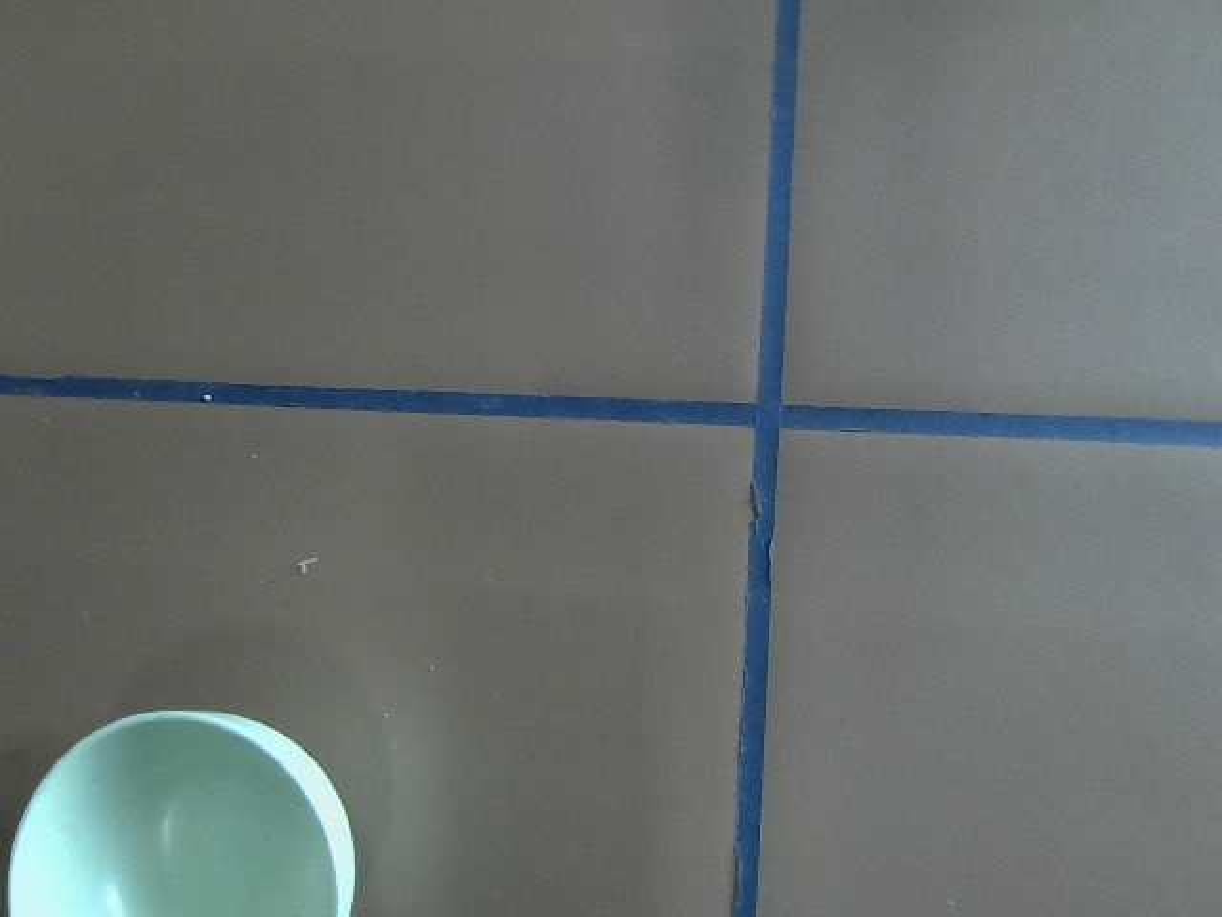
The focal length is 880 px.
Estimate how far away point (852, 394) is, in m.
0.38
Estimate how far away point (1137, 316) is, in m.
0.36
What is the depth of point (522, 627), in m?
0.38
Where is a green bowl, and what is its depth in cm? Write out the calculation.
Pixel: (180, 812)
Endpoints: (25, 813), (344, 813)
Apparent size = 344 - 25 = 319 px
True size ≈ 12.7 cm
Distance from the camera = focal length · true size / apparent size = 880 · 12.7 / 319 = 35.0 cm
